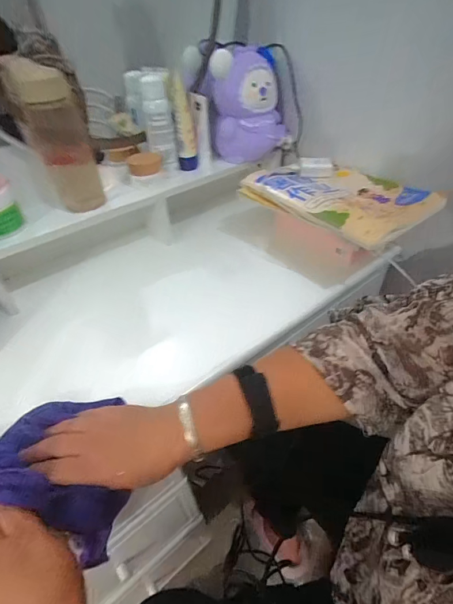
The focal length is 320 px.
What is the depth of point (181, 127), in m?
0.54
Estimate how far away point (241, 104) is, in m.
0.53
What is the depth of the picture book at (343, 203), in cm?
51.5
